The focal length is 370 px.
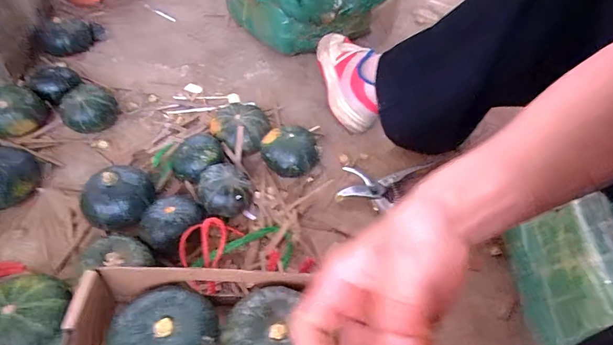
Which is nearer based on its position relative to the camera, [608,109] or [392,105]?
[608,109]

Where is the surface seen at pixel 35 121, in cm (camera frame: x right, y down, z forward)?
(-41.9, -7.8, 56.8)

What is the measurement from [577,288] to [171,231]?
43.1 centimetres

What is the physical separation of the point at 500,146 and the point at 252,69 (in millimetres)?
559

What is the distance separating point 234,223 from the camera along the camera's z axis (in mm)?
491

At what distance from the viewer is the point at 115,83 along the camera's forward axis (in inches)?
26.44

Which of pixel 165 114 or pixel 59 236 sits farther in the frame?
pixel 165 114

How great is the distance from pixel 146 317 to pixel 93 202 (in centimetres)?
19.9

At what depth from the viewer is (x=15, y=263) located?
0.445 m

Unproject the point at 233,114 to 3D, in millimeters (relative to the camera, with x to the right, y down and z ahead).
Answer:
(-113, -90, 569)

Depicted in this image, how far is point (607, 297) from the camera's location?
32.8 cm

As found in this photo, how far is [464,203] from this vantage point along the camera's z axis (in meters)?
0.234

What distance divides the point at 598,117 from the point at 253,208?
38.2cm

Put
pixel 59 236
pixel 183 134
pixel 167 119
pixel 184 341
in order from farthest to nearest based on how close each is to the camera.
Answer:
pixel 167 119, pixel 183 134, pixel 59 236, pixel 184 341

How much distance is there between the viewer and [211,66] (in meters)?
0.726

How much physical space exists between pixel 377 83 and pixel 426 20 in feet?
1.515

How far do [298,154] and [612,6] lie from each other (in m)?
0.395

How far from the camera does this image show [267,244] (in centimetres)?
47.8

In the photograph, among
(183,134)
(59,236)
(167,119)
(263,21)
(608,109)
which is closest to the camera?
(608,109)

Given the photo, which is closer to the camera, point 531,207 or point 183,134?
point 531,207

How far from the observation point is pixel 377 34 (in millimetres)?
836

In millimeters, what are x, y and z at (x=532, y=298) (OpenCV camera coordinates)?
(254, 141, 412)

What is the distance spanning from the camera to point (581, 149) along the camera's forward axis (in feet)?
0.803
